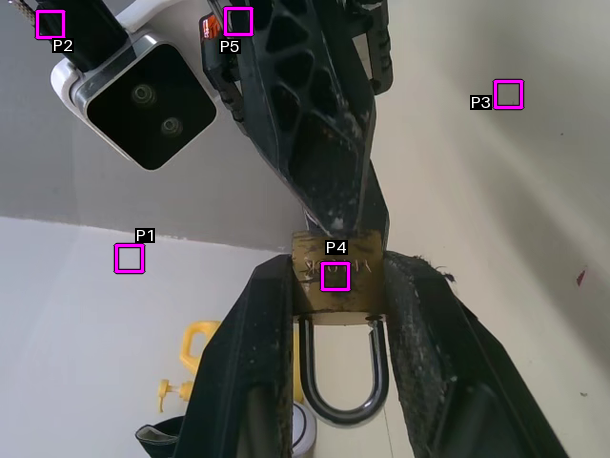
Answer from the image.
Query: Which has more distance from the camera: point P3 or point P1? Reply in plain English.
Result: Point P1 is further away.
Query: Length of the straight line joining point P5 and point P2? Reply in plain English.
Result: approx 0.078 metres
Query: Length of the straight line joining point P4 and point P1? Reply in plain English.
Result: approx 0.838 metres
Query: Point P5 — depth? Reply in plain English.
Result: I'd estimate 0.085 metres.
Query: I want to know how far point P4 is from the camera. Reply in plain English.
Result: 0.090 metres from the camera.
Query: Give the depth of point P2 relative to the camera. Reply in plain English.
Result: The depth is 0.120 metres.
